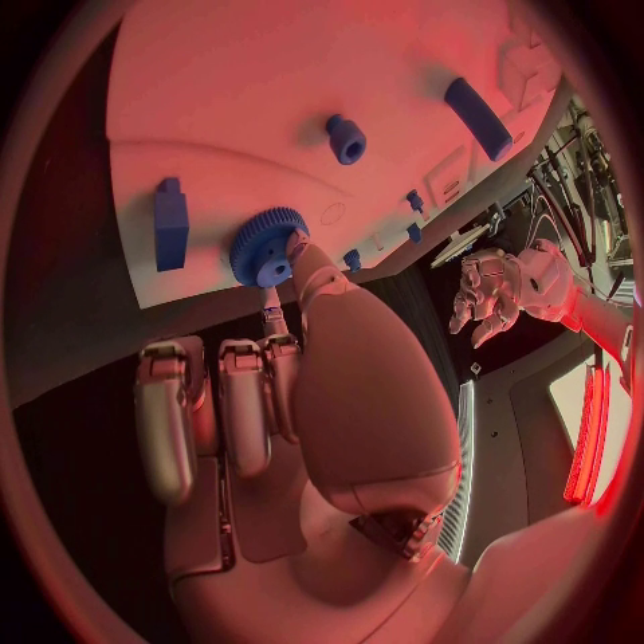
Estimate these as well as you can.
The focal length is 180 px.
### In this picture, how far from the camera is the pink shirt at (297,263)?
Pink shirt not found.

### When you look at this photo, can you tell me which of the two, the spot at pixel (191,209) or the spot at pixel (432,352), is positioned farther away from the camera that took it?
The spot at pixel (432,352).

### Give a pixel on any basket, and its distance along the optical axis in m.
Not in this picture.

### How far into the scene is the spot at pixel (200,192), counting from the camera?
Approx. 0.064 meters.

